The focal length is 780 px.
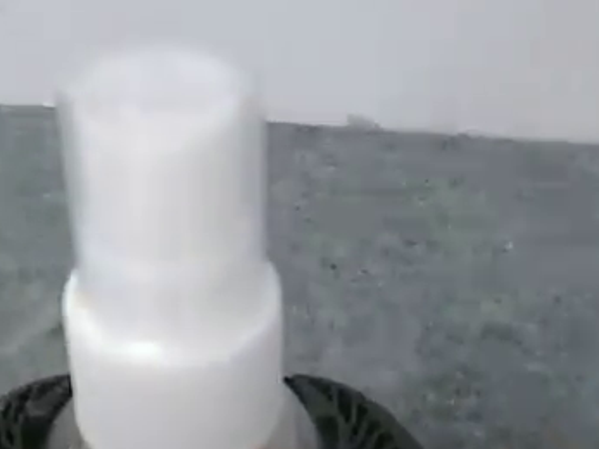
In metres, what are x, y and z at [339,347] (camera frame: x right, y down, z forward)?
(0.014, 0.044, 0.277)

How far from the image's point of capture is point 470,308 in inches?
11.55

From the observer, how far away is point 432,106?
1.176ft

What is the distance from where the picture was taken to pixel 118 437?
3.66 inches

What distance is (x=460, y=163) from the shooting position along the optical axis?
0.352m

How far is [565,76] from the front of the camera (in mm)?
344

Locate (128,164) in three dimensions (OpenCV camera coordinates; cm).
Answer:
(-1.8, -0.6, 7.9)

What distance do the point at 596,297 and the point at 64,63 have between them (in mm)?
249

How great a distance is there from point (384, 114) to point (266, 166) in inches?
2.41

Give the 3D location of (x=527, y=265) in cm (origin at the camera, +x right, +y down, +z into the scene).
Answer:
(8.7, 1.6, 31.0)

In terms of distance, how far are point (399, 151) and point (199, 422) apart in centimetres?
27.7

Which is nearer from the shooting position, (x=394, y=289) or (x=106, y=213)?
(x=106, y=213)

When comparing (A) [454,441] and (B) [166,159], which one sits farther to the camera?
(A) [454,441]

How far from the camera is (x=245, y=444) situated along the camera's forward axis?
9.5 cm

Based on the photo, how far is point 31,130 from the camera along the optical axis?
1.179 feet

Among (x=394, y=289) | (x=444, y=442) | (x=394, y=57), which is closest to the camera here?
(x=444, y=442)

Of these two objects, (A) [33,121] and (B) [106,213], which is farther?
(A) [33,121]

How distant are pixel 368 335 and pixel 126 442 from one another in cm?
19.5

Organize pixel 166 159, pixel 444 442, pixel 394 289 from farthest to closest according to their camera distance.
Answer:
pixel 394 289 → pixel 444 442 → pixel 166 159

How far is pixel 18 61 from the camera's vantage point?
0.359m

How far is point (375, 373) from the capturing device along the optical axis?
0.886 ft

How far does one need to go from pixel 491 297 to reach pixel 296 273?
0.073 meters
